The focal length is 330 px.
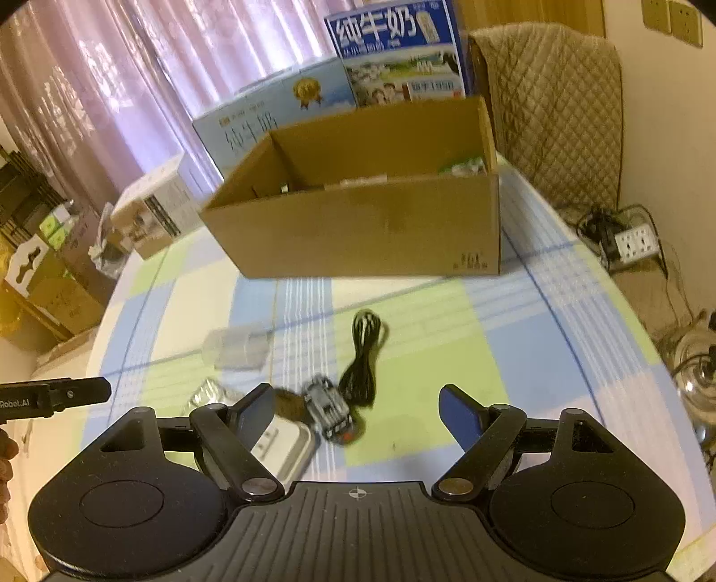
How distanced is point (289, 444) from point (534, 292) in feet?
0.92

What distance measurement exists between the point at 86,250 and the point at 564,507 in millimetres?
1451

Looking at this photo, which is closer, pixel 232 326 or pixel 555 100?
pixel 232 326

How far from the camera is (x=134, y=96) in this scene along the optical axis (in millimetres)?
1045

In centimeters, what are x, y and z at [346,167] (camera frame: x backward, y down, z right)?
(-50.7, -23.0, -1.8)

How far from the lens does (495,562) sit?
37mm

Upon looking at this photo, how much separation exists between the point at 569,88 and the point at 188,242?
899 mm

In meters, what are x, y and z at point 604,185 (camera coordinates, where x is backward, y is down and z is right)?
(-0.682, -0.339, 0.672)

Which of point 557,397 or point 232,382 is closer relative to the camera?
point 557,397

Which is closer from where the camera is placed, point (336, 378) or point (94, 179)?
point (336, 378)

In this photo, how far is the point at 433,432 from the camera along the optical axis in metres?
0.26

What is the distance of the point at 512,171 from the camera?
1.471 ft

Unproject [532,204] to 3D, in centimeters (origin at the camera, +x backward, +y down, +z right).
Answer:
(-39.3, -14.2, 23.6)

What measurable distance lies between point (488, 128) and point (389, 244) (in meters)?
0.17

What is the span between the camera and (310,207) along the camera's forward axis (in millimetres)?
319

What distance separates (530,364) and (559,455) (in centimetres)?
23.8

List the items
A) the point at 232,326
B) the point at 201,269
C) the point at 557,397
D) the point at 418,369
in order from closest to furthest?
the point at 557,397, the point at 418,369, the point at 232,326, the point at 201,269

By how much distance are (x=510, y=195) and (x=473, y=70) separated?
11.45 inches

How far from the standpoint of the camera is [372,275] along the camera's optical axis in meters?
0.39

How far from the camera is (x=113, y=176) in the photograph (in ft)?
4.26

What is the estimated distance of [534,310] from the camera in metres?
0.30

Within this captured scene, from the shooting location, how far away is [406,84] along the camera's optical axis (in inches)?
19.36

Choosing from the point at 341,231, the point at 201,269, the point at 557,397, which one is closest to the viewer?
the point at 557,397
